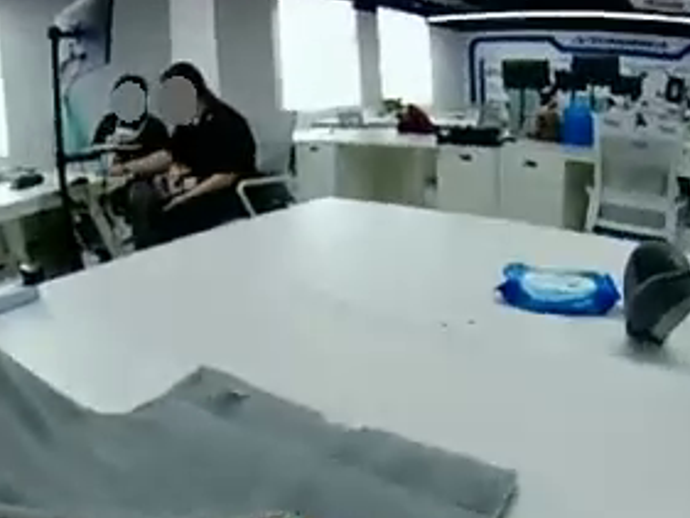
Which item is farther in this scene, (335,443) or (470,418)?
(470,418)

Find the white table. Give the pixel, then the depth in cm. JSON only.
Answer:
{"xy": [448, 315], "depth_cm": 68.1}

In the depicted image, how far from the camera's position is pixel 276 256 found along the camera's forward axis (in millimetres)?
965

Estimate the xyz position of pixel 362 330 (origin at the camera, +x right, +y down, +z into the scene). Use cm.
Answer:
(2.2, 8.9, 64.8)

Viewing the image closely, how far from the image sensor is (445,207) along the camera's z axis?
3102mm

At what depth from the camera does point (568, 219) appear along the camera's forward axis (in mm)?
2749

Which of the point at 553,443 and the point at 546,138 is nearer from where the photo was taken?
the point at 553,443

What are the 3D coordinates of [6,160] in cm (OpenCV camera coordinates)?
(-297.1, -94.2, 384.7)

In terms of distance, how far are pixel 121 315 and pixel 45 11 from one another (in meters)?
4.75

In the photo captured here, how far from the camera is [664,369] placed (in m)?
0.51

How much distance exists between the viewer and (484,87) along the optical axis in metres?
6.65

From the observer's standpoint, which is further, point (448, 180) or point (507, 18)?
point (507, 18)

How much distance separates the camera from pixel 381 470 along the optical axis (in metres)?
0.37

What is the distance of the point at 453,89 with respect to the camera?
665.3 centimetres

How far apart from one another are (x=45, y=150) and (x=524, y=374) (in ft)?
15.65

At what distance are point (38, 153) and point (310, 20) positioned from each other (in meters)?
3.46

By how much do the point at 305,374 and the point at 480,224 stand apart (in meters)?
0.74

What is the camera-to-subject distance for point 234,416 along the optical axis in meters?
0.44
